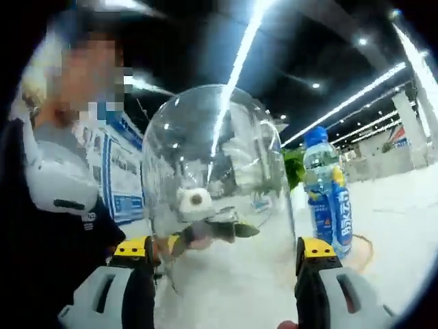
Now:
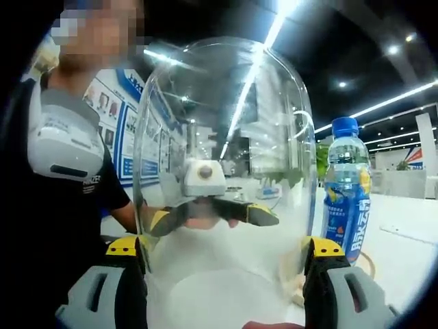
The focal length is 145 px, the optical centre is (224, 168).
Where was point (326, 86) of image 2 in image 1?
[301, 89]
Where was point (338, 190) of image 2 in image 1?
[317, 190]
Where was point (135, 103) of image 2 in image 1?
[117, 136]
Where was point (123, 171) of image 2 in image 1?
[115, 207]
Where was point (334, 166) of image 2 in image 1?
[310, 170]
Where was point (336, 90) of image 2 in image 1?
[311, 92]
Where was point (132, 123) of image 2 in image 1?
[117, 157]
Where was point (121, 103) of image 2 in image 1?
[104, 137]
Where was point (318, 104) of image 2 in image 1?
[295, 107]
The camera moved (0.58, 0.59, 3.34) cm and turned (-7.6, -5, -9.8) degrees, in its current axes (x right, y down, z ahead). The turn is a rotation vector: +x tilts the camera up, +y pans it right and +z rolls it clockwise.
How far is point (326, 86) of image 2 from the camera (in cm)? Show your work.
Match in image 1: (301, 89)
Lens distortion: too large to triangulate
Estimated depth ≈ 219.4 cm
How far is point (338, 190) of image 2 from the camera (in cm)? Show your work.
Match in image 1: (317, 190)
Lens distortion: too large to triangulate
Estimated depth ≈ 12.6 cm
